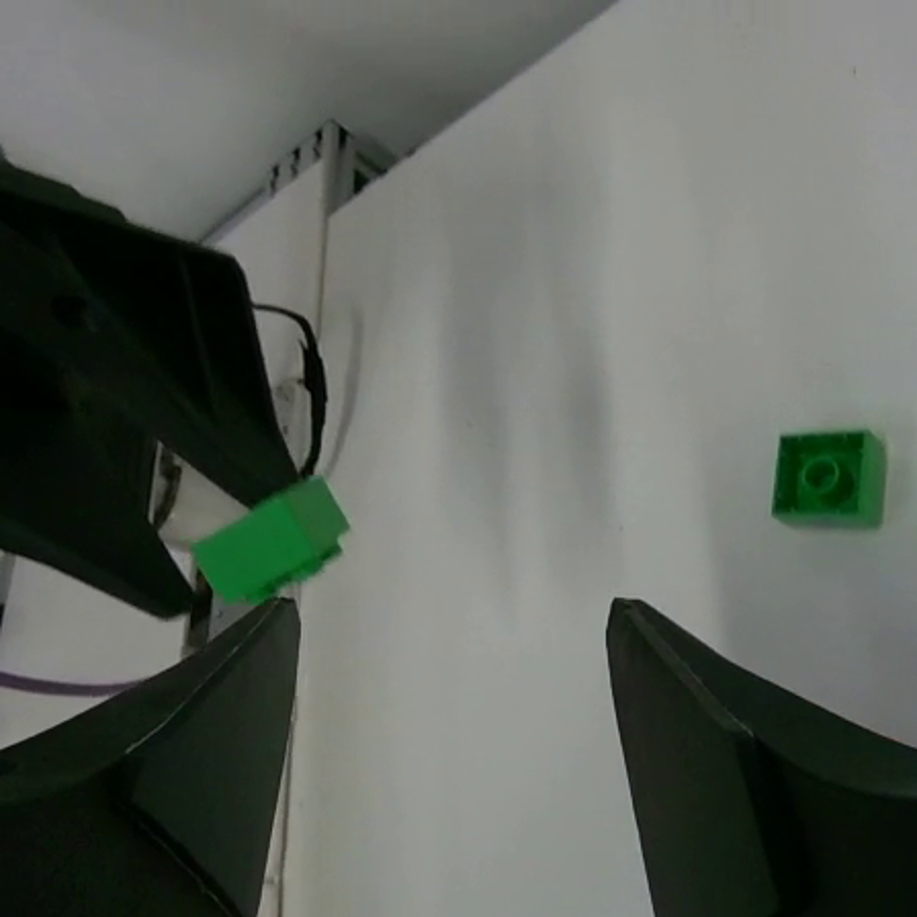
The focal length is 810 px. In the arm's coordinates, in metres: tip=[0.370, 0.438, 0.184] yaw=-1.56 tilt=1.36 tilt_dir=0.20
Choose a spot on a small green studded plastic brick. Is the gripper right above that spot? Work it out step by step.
Small green studded plastic brick: pixel (827, 471)
Spot straight below the gripper: (813, 733)
Gap right in the image ≈ 0.027 m
Gap up in the image ≈ 0.088 m
Image right, in the arm's axes = (cos(yaw), sin(yaw)) = (cos(-1.56), sin(-1.56)) = (0.011, -1.000)
Image up, in the arm's axes = (-sin(yaw), cos(yaw)) = (1.000, 0.011)
Move = gap right × image right + gap up × image up = 0.027 × (0.011, -1.000) + 0.088 × (1.000, 0.011) = (0.088, -0.026) m
Target = tip + move = (0.370, 0.438) + (0.088, -0.026) = (0.458, 0.412) m
Length of the move = √(0.088² + (-0.026)²) = 0.092 m
Lined up (within 0.02 m)? 0.092 ≥ 0.02, so no
